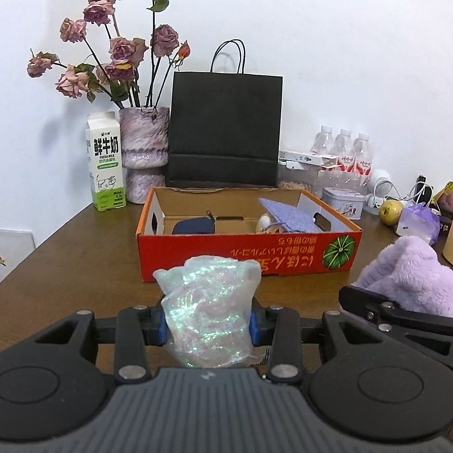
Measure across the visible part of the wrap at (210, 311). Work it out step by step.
True span ≈ 3.8 cm
Endpoints: (164, 312), (250, 311)
Apparent span = √((250 − 164)² + (312 − 311)²) = 86 px
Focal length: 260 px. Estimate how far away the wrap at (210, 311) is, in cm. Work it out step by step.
Distance from the camera = focal length × true span ÷ apparent span = 260 × 3.8 ÷ 86 = 11.5 cm
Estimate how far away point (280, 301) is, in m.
0.314
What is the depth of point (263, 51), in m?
0.563
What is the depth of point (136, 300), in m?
0.306
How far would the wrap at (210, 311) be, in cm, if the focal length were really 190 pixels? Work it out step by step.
Distance from the camera = focal length × true span ÷ apparent span = 190 × 3.8 ÷ 86 = 8.4 cm
